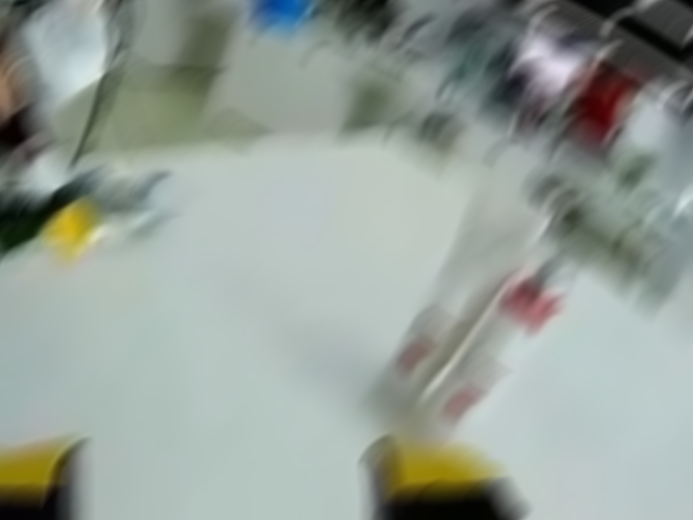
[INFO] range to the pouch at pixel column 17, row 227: 322 millimeters
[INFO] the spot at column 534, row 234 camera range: 323 millimeters
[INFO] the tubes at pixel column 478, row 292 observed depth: 331 millimeters
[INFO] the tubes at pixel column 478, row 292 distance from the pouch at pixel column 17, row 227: 345 millimeters
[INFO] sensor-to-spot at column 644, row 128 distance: 5050 millimeters
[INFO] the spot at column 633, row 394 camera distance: 619 millimeters
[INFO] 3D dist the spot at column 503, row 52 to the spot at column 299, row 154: 5079 millimeters
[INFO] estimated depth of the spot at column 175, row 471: 254 millimeters
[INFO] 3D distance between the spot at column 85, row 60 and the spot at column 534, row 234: 324 millimeters
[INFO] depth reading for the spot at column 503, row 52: 5042 millimeters
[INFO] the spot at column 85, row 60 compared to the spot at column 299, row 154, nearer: The spot at column 85, row 60
